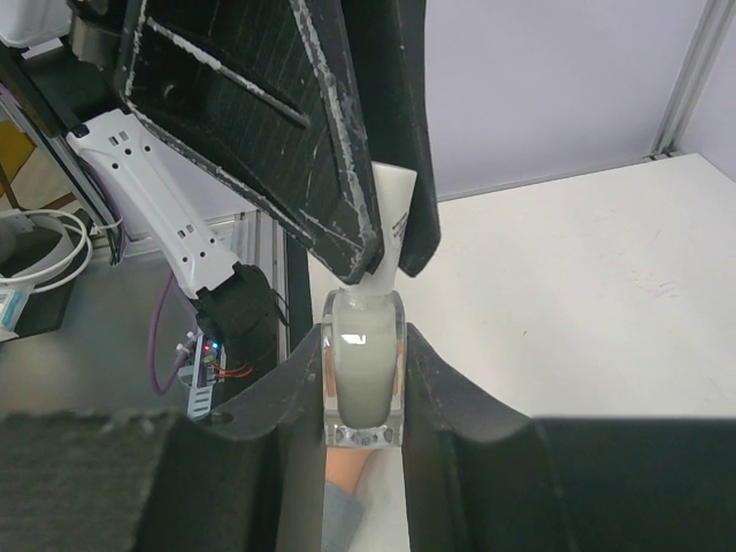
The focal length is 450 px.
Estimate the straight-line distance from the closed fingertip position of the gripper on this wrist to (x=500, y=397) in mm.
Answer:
421

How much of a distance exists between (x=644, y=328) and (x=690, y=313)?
6.6 cm

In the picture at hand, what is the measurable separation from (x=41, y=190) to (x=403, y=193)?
116.72 inches

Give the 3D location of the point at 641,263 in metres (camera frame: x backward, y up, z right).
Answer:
(-0.634, 0.025, 0.387)

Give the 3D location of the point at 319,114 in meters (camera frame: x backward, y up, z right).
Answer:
(-0.098, 0.037, -0.011)

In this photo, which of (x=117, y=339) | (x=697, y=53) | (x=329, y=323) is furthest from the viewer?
(x=697, y=53)

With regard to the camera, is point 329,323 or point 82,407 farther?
point 82,407

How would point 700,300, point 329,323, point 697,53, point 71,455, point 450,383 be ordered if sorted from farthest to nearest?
point 697,53 > point 700,300 > point 329,323 > point 450,383 > point 71,455

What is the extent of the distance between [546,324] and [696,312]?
18.8 centimetres

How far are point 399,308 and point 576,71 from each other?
77.7 cm

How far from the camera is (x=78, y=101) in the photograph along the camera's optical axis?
0.390 m

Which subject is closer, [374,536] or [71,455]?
[71,455]

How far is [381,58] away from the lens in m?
0.102

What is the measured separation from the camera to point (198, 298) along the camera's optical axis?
18.70 inches

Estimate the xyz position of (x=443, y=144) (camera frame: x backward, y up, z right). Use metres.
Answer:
(-0.793, 0.243, 0.131)

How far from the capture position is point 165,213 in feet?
1.462

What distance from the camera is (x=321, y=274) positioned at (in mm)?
701

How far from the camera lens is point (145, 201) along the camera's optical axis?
0.436 meters

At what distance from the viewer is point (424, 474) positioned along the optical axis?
72 millimetres

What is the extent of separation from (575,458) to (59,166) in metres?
0.829

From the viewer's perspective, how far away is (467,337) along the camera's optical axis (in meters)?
0.586

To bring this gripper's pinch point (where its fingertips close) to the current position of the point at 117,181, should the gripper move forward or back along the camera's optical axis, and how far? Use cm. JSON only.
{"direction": "forward", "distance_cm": 27.4}

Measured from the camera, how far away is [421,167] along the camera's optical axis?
10.7 centimetres

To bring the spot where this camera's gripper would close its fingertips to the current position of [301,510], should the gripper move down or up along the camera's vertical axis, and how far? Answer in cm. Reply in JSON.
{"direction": "down", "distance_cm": 2.5}

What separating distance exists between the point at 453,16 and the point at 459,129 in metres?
0.183

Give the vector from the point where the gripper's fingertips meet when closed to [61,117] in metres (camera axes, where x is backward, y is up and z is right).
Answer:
(-0.235, 0.159, -0.265)

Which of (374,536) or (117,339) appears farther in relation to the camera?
(117,339)
